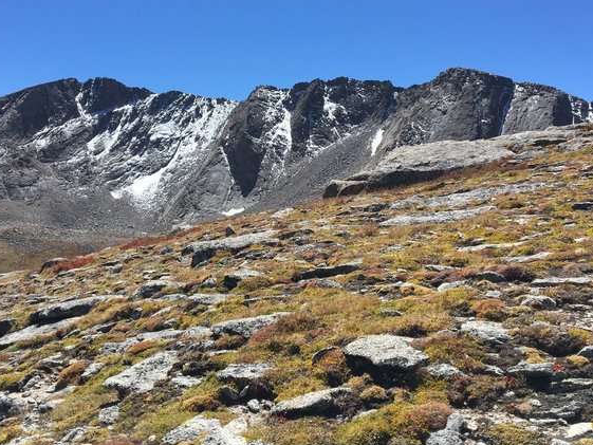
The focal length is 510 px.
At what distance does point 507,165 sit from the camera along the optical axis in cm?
4289

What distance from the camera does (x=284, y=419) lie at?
10.9 meters

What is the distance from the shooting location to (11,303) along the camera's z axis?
31.5m

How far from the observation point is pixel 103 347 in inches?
718

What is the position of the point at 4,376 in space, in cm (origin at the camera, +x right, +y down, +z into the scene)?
(-966, 510, 1705)

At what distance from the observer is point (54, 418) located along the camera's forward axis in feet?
44.4

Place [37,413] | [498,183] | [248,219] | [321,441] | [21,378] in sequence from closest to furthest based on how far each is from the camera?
[321,441] → [37,413] → [21,378] → [498,183] → [248,219]

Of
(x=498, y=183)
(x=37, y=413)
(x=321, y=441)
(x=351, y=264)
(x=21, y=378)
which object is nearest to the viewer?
(x=321, y=441)

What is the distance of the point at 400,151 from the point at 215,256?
3128cm

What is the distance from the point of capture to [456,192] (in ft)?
120

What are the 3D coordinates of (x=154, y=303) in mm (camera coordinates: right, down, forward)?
(-6058, 3461, 22025)

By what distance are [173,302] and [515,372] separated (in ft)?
48.3

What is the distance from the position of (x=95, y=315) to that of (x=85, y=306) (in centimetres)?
305

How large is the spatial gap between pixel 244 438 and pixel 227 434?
0.40 meters

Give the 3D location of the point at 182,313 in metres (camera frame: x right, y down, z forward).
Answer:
(-4.42, 3.49, 19.97)

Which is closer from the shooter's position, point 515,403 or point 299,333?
point 515,403

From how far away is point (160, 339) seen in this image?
17.4 metres

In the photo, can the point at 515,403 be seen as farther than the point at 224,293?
No

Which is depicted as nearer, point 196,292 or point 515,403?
point 515,403

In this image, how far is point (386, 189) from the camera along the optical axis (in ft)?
155

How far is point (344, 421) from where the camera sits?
10488 mm

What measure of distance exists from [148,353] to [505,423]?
11.0m

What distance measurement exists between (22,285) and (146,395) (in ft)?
97.8
